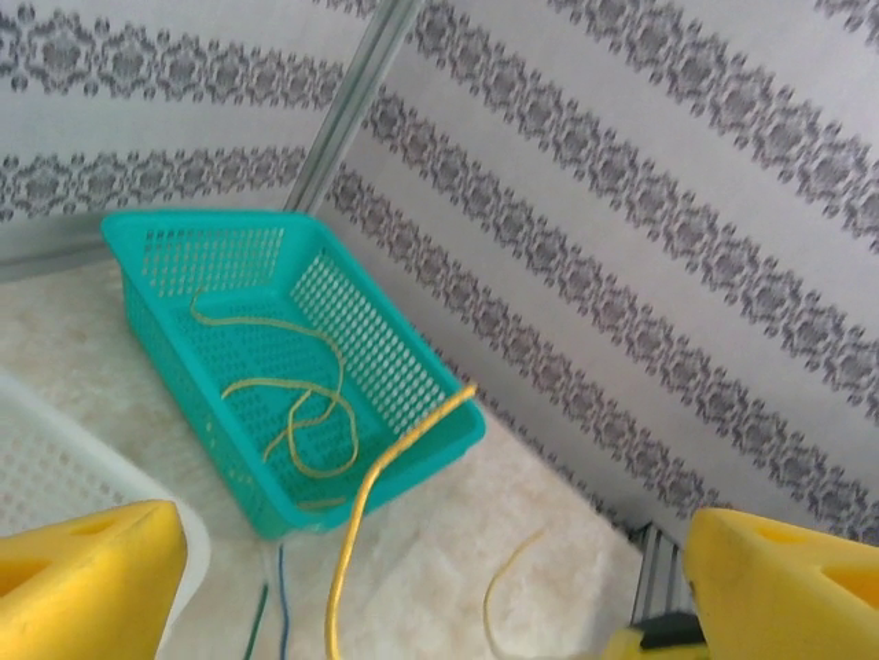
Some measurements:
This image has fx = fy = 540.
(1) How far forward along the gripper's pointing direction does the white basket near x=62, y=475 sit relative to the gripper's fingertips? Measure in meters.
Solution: The white basket near x=62, y=475: 0.193 m.
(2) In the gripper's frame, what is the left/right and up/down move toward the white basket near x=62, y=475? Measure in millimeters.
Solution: To line the gripper up with the white basket near x=62, y=475 in its own frame, it should move 235 mm left and 156 mm down.
